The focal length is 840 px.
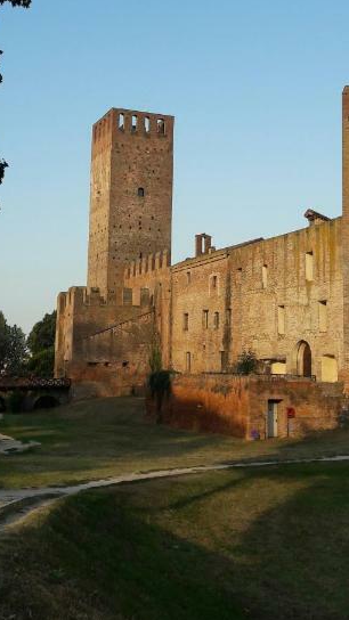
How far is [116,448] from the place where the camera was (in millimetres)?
30909

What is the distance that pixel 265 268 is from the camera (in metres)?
42.4

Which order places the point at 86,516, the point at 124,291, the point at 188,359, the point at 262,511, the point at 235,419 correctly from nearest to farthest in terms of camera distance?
the point at 86,516 < the point at 262,511 < the point at 235,419 < the point at 188,359 < the point at 124,291

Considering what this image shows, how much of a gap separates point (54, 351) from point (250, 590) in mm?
61772

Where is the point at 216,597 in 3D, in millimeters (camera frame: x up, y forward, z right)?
(-4598, 13776, 665)

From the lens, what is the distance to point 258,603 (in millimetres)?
13950

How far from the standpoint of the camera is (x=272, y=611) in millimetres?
13712

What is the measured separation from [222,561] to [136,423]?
25654 millimetres

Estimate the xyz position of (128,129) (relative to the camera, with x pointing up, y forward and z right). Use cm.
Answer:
(1522, 6971, -389)

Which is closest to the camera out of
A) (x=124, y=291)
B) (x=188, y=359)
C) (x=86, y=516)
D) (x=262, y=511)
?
(x=86, y=516)

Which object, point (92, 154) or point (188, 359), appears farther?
point (92, 154)

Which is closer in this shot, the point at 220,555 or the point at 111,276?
the point at 220,555

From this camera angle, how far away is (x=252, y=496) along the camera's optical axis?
20.2 meters

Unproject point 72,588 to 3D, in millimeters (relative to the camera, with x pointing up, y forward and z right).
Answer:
(-3466, 10693, -1274)

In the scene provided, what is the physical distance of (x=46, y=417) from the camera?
49023 millimetres

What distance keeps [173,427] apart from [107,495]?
20078mm

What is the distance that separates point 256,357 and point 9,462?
1923cm

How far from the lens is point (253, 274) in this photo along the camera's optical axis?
43458mm

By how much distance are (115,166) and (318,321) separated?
118ft

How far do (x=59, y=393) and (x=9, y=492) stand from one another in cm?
3993

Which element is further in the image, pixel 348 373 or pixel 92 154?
pixel 92 154

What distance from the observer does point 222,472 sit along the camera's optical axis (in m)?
22.7

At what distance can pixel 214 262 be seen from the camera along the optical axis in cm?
4839
